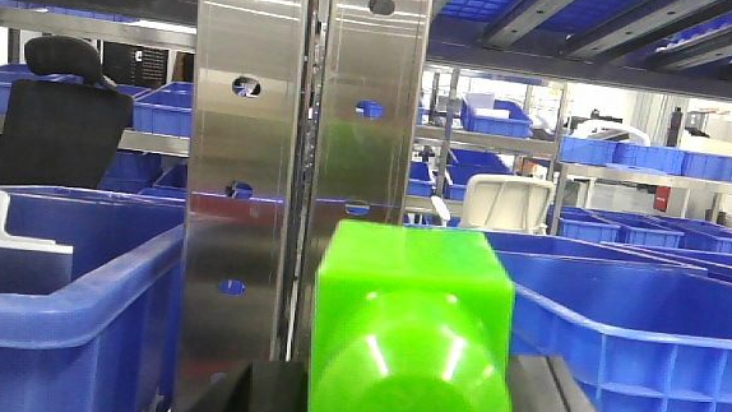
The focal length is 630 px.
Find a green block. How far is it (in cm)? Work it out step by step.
Location: (409, 362)
Opposite edges: (309, 387), (508, 393)
Size in pixels = sqrt((508 - 309)^2 + (393 - 387)^2) = 199 px
Physical size: about 2.7 cm
Depth = focal length * physical size / size in pixels = 630 * 2.7 / 199 = 8.5 cm
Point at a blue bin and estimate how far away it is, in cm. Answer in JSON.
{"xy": [657, 362], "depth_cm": 29.7}
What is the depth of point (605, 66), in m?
1.121
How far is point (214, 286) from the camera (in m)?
0.301
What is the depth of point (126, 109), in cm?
230.3
